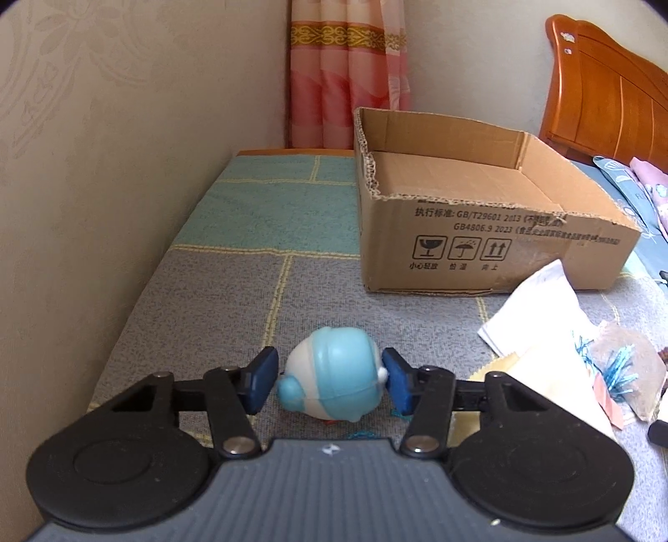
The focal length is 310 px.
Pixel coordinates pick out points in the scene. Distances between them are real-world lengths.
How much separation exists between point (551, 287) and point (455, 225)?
105 millimetres

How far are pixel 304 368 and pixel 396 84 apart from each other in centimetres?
80.5

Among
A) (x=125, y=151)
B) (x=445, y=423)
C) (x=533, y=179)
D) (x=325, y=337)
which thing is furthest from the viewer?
(x=533, y=179)

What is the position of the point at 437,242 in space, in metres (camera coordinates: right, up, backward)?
(0.065, 0.023, -0.182)

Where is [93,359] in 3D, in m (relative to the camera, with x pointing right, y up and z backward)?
(-0.168, -0.056, -0.168)

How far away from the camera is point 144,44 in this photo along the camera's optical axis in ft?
0.55

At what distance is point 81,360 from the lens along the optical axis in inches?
6.16

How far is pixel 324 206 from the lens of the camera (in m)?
0.30

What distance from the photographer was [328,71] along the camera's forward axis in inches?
24.73

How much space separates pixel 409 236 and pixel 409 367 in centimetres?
9.0

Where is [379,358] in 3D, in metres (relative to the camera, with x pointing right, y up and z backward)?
(0.021, -0.034, -0.131)

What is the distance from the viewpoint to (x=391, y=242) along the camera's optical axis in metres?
0.18

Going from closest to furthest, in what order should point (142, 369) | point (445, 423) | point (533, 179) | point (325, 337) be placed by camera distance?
point (445, 423) → point (325, 337) → point (142, 369) → point (533, 179)

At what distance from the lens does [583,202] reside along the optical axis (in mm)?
246

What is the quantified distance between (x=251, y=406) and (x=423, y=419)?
0.191 ft

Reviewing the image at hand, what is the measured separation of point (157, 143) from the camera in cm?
23.0

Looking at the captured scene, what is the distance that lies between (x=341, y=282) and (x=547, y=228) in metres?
0.15

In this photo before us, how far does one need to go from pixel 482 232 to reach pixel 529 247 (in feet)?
0.14

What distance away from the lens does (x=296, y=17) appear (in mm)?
542

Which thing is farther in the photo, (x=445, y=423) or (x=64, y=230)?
(x=64, y=230)

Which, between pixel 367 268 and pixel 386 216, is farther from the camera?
pixel 367 268

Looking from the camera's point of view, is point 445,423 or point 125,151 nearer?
point 445,423

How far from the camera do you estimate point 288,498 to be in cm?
4.5
